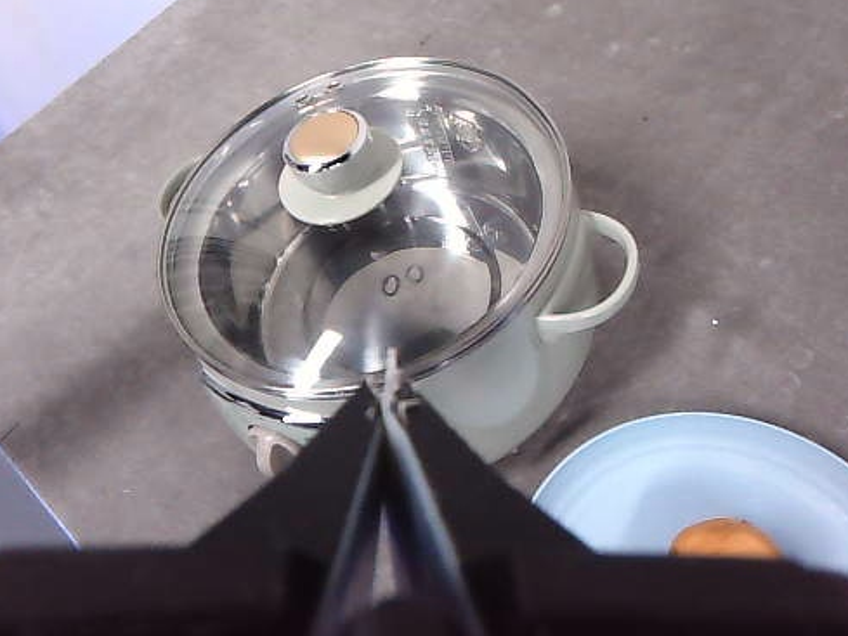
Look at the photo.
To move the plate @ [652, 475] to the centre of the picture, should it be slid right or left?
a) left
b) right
a
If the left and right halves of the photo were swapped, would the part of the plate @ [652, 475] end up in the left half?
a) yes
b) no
a
